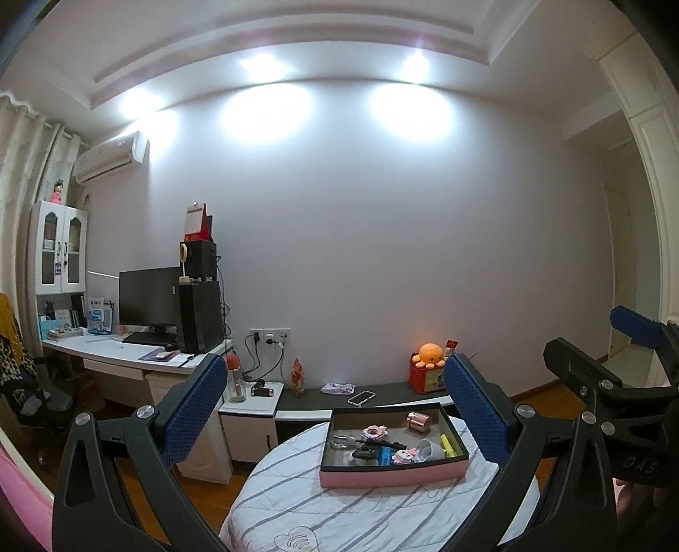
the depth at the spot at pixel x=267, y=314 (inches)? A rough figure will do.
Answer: 59
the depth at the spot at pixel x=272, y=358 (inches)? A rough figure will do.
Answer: 58
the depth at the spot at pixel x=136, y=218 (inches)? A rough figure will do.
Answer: 58
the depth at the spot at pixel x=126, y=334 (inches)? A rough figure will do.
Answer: 54
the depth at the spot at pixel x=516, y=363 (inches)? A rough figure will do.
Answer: 62
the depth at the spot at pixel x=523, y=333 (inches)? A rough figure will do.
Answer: 62
